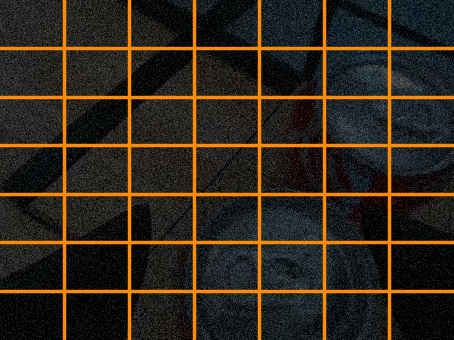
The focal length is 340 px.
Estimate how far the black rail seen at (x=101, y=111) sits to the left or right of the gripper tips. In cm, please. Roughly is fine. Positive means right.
-5
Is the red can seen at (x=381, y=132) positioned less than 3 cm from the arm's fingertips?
no
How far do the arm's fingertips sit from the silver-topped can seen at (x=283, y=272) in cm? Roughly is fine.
2
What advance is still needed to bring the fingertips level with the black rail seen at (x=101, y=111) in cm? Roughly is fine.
1
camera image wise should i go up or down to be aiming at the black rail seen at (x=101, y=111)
up
